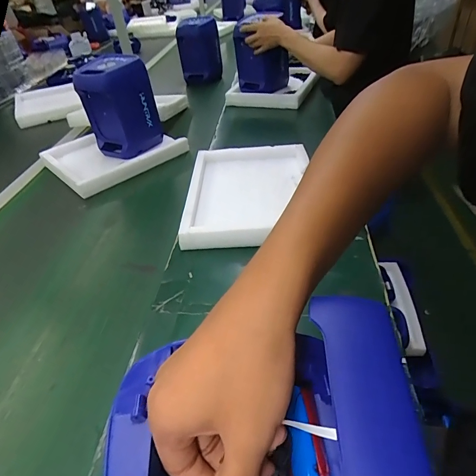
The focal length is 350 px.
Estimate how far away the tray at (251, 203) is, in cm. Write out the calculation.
Opposite edges: (181, 249), (302, 145)
Physical size ≈ 37.8 cm
Size in pixels = sqrt((302 - 181)^2 + (249 - 145)^2) = 160 px
Depth = focal length * physical size / size in pixels = 350 * 37.8 / 160 = 82.7 cm
